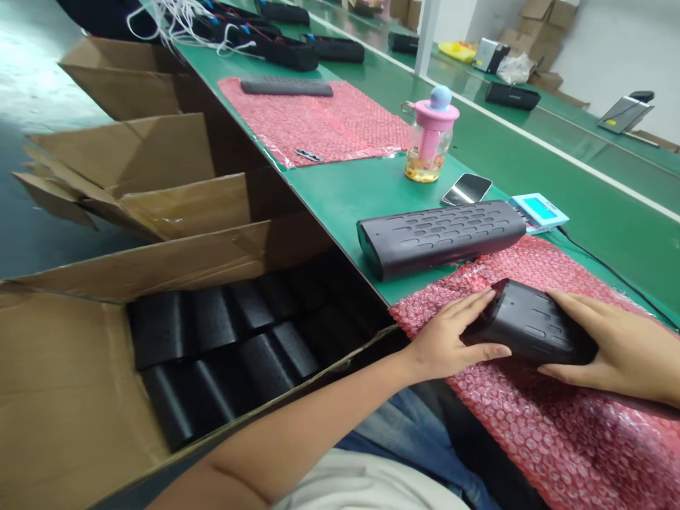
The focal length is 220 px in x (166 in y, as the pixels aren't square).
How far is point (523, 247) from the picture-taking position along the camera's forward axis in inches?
12.32

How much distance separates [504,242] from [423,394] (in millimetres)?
310

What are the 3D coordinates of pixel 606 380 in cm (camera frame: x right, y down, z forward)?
(19.9, 13.4, 11.4)

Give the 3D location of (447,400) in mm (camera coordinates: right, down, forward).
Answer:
(137, 264, 276)

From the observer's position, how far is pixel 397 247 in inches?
9.56

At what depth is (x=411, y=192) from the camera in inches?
17.22

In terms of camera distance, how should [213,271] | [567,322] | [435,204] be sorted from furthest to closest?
[213,271], [435,204], [567,322]

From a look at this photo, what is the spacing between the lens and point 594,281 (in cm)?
25.6

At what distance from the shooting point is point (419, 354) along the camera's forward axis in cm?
21.1

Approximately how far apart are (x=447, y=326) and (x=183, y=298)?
2.690 ft

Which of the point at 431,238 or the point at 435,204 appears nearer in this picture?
the point at 431,238

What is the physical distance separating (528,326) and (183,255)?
734mm

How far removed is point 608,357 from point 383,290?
0.252 meters

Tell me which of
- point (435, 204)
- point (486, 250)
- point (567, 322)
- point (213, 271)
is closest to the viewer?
point (567, 322)

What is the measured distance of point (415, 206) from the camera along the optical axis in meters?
0.409

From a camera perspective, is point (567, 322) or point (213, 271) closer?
point (567, 322)

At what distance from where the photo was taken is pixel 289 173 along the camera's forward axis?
0.494m

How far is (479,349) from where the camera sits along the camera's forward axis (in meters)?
0.185

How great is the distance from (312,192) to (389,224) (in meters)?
0.241

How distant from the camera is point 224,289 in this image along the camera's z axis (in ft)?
2.919

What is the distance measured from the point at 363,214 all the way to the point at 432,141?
0.212 m

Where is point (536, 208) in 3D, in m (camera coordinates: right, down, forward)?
(0.350, -0.117, 0.320)

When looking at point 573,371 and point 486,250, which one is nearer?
point 573,371
